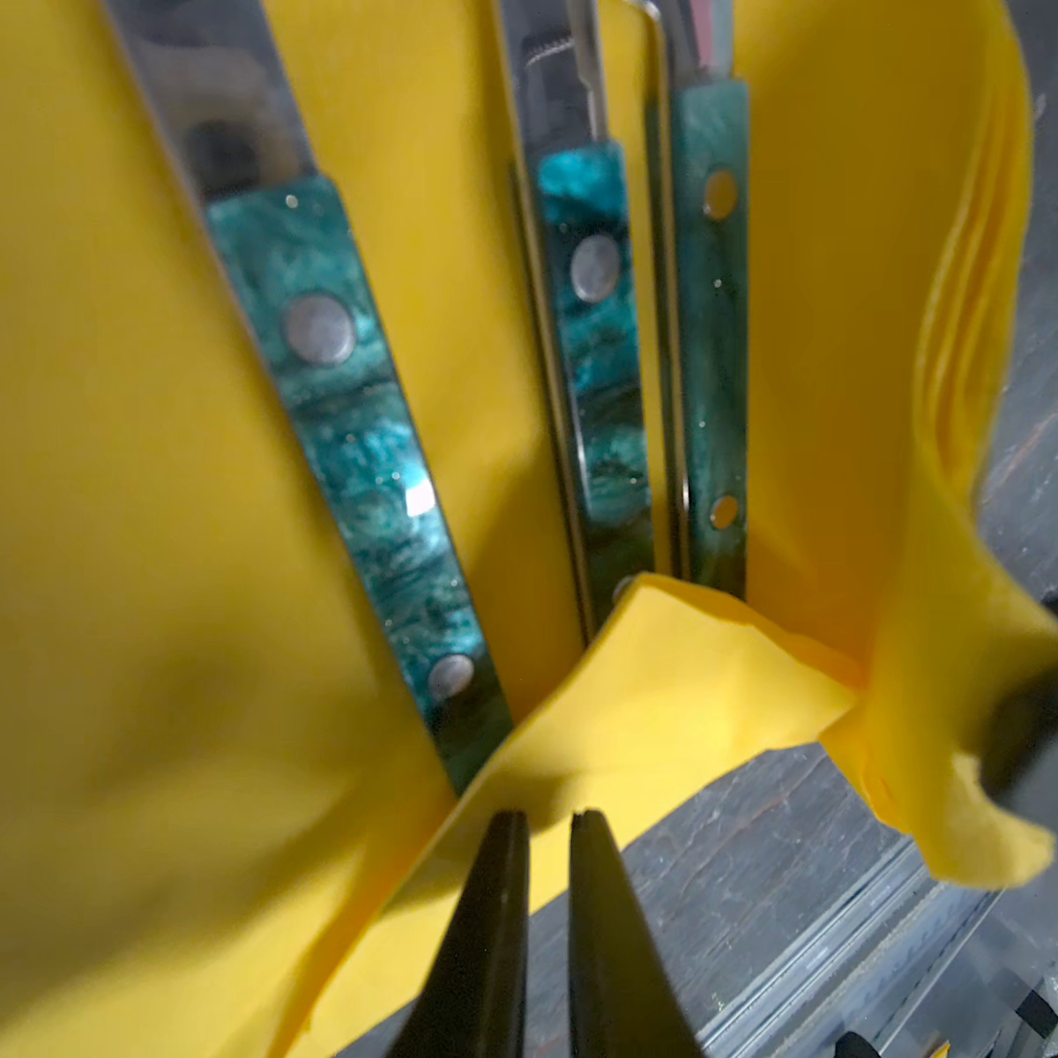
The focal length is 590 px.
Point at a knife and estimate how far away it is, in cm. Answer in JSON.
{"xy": [197, 46], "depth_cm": 4.9}
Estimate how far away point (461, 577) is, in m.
0.079
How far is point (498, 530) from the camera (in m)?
0.086
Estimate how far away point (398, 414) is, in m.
0.067
